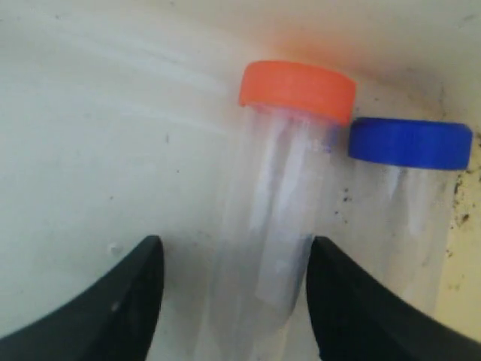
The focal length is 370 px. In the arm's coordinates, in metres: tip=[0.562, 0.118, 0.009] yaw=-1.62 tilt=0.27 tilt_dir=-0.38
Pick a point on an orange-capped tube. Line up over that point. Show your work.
Orange-capped tube: pixel (278, 218)
Spot straight below the gripper: (237, 262)
Offset right in the image: about 0.012 m
Offset up in the image: about 0.016 m
Image right, in the arm's axes = (cos(yaw), sin(yaw)) = (cos(-1.62), sin(-1.62)) = (-0.049, -0.999)
Image up, in the arm's axes = (-sin(yaw), cos(yaw)) = (0.999, -0.049)
Move = offset right * image right + offset up * image up = 0.012 * (-0.049, -0.999) + 0.016 * (0.999, -0.049) = (0.015, -0.013) m
Goal = tip + move = (0.562, 0.118) + (0.015, -0.013) = (0.577, 0.105) m
Length of the move = sqrt(0.015^2 + (-0.013)^2) = 0.01985 m
Already lined up (within 0.02 m)? 0.01985 < 0.02, so yes
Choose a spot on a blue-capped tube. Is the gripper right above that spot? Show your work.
Blue-capped tube: pixel (409, 204)
Spot straight below the gripper: (237, 262)
Offset right in the image: about 0.056 m
Offset up in the image: about 0.020 m
Image right, in the arm's axes = (cos(yaw), sin(yaw)) = (cos(-1.62), sin(-1.62)) = (-0.049, -0.999)
Image up, in the arm's axes = (-sin(yaw), cos(yaw)) = (0.999, -0.049)
Move = offset right * image right + offset up * image up = 0.056 * (-0.049, -0.999) + 0.020 * (0.999, -0.049) = (0.017, -0.057) m
Goal = tip + move = (0.562, 0.118) + (0.017, -0.057) = (0.579, 0.061) m
Length of the move = sqrt(0.017^2 + (-0.057)^2) = 0.059 m
Lined up (within 0.02 m)? 0.059 >= 0.02, so no
